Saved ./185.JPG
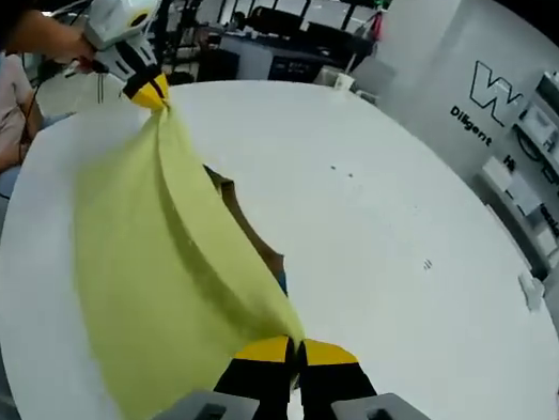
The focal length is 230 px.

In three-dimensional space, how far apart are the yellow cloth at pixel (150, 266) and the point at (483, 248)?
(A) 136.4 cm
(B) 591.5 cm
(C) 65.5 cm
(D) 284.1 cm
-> C
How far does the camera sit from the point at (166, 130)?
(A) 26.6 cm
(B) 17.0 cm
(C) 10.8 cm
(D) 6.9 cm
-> A
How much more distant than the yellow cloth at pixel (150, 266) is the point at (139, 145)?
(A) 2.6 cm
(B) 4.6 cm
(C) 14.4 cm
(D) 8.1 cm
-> D
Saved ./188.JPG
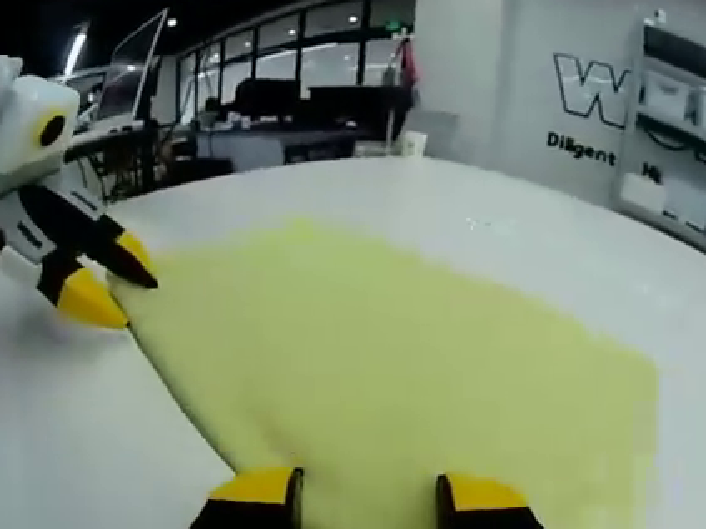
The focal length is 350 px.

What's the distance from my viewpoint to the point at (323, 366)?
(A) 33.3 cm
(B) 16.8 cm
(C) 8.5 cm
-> B
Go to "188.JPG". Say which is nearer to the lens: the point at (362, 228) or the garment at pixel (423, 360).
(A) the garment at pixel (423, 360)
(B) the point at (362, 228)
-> A
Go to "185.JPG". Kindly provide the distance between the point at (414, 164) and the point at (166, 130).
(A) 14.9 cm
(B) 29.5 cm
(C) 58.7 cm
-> C
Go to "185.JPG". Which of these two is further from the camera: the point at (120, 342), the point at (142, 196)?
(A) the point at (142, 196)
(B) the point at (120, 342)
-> A
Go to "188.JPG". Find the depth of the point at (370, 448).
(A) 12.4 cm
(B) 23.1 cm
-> A
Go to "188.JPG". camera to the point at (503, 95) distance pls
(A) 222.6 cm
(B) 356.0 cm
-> A
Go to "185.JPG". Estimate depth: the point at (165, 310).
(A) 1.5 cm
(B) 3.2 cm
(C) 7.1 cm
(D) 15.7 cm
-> D
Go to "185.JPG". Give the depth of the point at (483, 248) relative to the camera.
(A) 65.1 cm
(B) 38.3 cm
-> B
